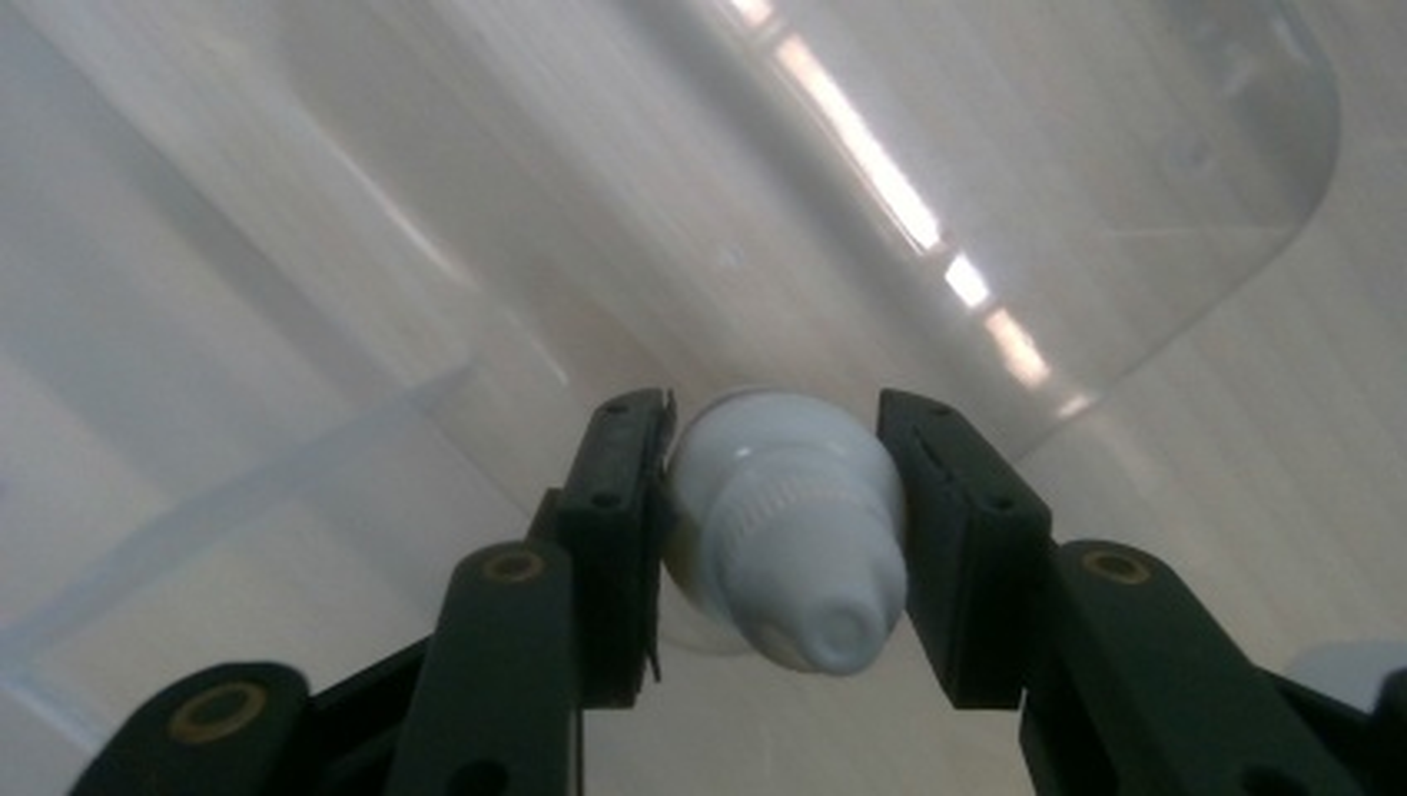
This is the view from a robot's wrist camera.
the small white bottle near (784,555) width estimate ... 1 in.
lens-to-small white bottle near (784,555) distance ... 3 in.
